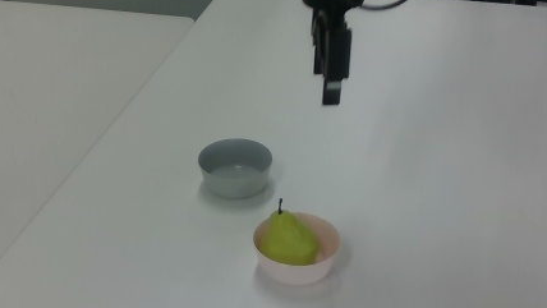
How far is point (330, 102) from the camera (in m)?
0.96
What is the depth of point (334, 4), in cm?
90.5
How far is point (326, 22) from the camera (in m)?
0.92
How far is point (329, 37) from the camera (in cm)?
89.5
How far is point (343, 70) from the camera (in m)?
0.91
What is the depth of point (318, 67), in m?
1.04
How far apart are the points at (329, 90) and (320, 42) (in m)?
0.06
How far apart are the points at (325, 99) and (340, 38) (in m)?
0.09
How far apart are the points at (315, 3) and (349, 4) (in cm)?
4.0
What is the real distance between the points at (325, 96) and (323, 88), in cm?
1.1
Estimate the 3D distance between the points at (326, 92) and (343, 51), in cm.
6.4
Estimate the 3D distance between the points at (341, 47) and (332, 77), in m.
0.04
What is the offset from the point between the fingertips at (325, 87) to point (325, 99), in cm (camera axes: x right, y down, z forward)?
-0.8, 2.0, -4.6
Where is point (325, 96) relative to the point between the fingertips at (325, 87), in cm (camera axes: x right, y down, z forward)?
-0.9, 1.8, -4.8
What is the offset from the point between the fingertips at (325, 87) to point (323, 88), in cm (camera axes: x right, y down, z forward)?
-1.1, 0.9, -5.3
